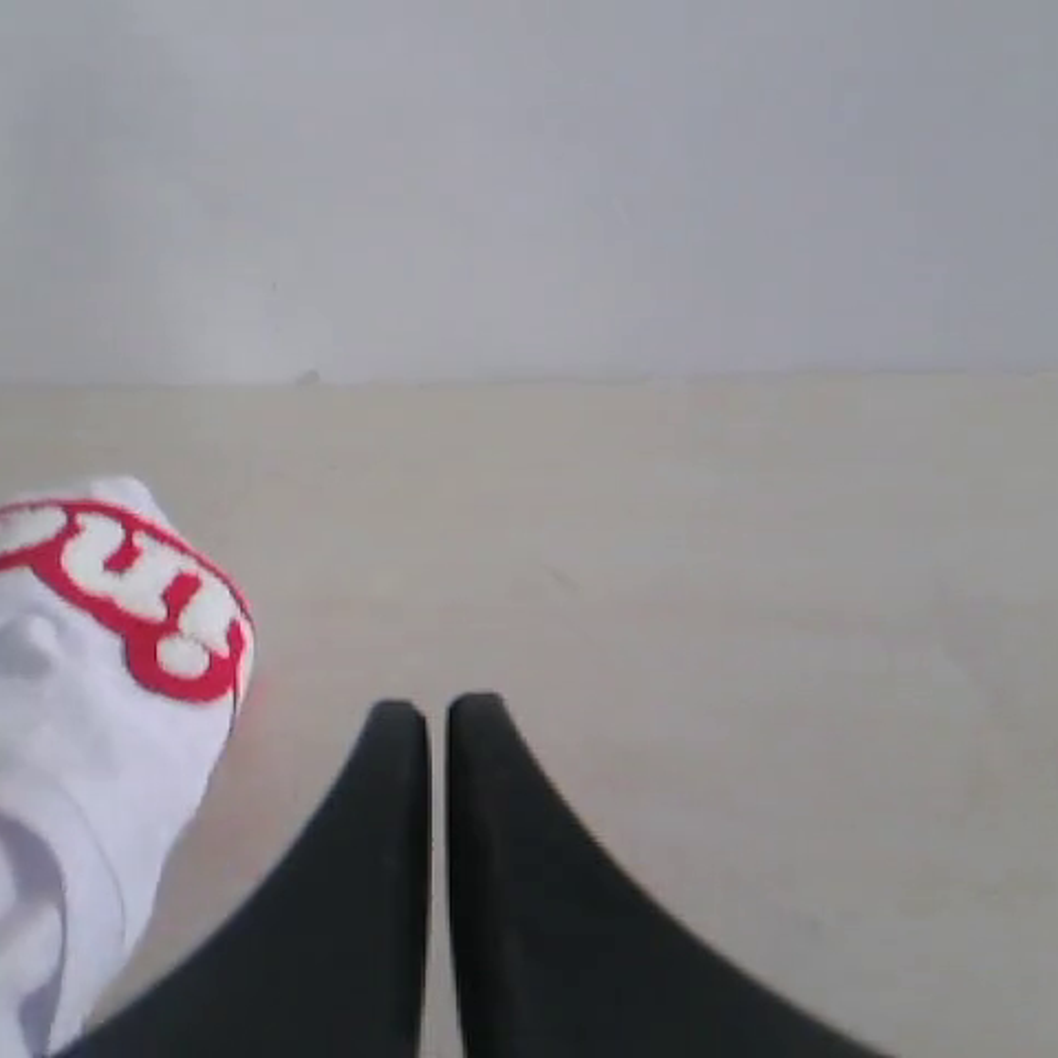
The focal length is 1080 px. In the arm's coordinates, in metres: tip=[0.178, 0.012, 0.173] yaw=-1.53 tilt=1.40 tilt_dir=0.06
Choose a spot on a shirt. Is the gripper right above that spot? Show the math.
Shirt: pixel (23, 730)
Spot straight below the gripper: below the image
Offset right in the image ≈ -0.136 m
Offset up in the image ≈ 0.164 m
Image right, in the arm's axes = (cos(yaw), sin(yaw)) = (cos(-1.53), sin(-1.53)) = (0.041, -0.999)
Image up, in the arm's axes = (-sin(yaw), cos(yaw)) = (0.999, 0.041)
Move = offset right × image right + offset up × image up = -0.136 × (0.041, -0.999) + 0.164 × (0.999, 0.041) = (0.158, 0.143) m
New position = tip + move = (0.178, 0.012) + (0.158, 0.143) = (0.336, 0.155) m
Length of the move = √(0.158² + 0.143²) = 0.213 m
Lined up (within 0.02 m)? 0.213 ≥ 0.02, so no
